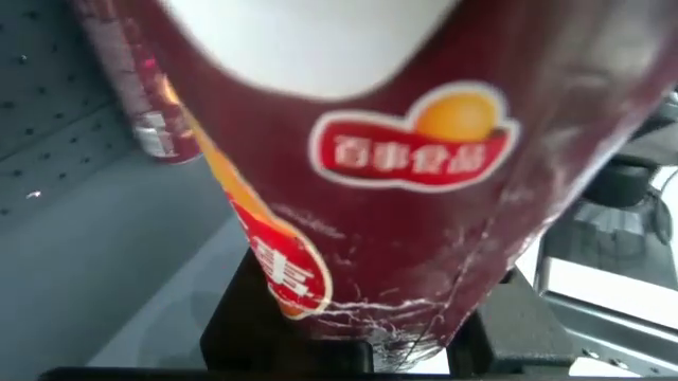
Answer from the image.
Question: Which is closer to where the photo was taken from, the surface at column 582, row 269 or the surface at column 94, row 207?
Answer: surface at column 94, row 207

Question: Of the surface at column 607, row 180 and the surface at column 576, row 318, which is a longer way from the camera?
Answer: surface at column 607, row 180

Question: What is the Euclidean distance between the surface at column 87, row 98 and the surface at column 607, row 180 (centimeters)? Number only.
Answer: 56.7

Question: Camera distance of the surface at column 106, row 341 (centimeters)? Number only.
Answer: 23.0

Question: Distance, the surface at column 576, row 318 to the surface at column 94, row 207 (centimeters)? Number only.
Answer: 48.0

